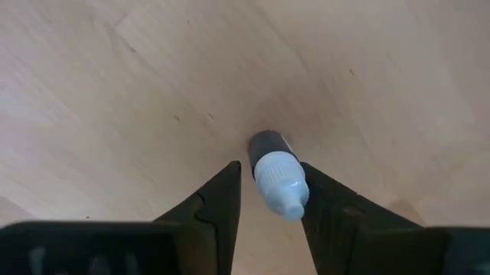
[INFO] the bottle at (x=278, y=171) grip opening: 1.6 cm
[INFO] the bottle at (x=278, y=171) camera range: 8.2 cm
